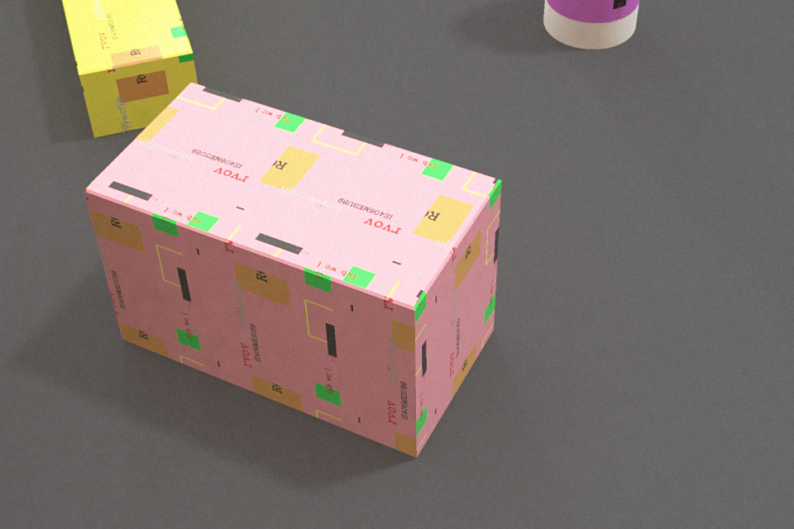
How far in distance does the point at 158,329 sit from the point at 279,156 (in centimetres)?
8.2

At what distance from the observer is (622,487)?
436 millimetres

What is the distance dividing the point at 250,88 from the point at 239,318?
0.608ft

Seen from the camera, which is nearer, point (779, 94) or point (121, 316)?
point (121, 316)

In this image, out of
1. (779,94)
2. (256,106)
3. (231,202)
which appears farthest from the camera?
(779,94)

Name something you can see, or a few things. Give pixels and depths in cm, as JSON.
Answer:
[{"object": "box", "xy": [301, 262], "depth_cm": 40.4}]

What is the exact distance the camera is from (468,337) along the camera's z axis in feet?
1.497

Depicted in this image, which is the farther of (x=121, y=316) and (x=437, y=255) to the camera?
(x=121, y=316)

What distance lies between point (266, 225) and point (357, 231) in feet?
0.098

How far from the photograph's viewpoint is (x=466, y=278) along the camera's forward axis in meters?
0.430

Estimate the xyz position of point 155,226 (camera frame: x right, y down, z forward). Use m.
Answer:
(-0.080, -0.013, 0.425)

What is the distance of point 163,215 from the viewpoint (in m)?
0.421

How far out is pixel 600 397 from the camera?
463mm

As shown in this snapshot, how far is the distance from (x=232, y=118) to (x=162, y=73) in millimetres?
115

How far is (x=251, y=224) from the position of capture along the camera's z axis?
417 mm

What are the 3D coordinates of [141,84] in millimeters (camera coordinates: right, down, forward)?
(-112, -78, 557)

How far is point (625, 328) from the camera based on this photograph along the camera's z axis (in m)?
0.486

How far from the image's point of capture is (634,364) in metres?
0.473
